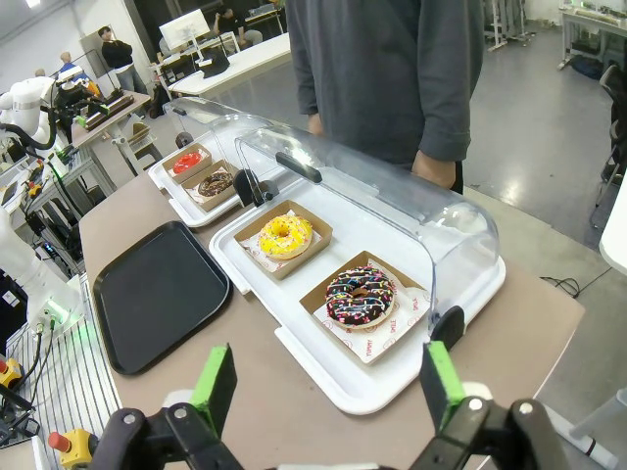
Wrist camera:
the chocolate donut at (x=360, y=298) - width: 0.089m
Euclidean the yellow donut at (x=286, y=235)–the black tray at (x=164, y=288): 0.264m
